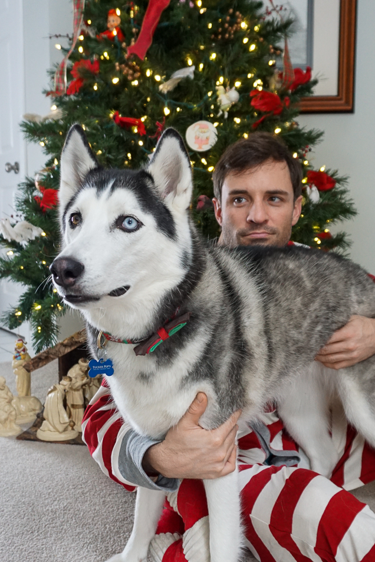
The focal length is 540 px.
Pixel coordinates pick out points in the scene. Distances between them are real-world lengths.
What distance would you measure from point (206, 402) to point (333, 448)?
0.71 metres

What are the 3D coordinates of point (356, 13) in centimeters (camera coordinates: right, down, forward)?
(96, -152, 315)

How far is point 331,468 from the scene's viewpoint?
161cm

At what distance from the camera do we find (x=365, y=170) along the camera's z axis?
323 centimetres

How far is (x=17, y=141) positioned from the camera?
13.4 feet

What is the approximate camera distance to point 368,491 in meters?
1.75

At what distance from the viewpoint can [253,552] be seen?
1.34 meters

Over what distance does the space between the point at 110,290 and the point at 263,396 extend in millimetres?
529

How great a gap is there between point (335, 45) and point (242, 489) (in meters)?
2.75

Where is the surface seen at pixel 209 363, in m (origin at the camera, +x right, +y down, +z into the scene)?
(0.05, 0.17, 1.12)

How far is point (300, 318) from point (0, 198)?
372 centimetres

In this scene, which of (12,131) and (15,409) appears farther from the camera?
(12,131)

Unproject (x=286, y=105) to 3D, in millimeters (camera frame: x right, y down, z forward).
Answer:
(448, -790, 2490)

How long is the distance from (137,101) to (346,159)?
1444 mm

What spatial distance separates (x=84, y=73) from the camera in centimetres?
243

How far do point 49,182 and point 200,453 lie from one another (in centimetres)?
168

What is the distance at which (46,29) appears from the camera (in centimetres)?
346

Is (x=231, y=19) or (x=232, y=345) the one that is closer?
(x=232, y=345)

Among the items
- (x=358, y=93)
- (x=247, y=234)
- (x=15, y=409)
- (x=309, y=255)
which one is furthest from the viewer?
(x=358, y=93)

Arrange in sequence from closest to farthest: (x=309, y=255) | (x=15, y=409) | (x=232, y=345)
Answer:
(x=232, y=345)
(x=309, y=255)
(x=15, y=409)

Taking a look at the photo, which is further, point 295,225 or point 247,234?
point 295,225

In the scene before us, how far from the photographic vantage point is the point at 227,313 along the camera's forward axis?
117 centimetres

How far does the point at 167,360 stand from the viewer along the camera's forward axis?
1.09 meters
